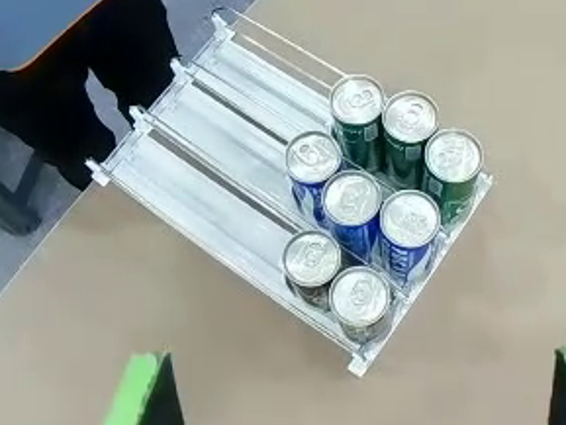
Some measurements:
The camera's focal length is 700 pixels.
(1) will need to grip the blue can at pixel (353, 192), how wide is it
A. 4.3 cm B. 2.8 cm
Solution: A
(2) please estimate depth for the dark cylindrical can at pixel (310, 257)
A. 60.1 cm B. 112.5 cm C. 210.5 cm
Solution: A
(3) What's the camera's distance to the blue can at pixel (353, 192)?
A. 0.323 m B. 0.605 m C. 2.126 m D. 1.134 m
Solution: B
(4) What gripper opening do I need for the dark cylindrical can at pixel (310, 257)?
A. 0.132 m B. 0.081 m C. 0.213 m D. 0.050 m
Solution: D
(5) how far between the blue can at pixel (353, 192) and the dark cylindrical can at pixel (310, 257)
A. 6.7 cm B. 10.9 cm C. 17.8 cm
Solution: A
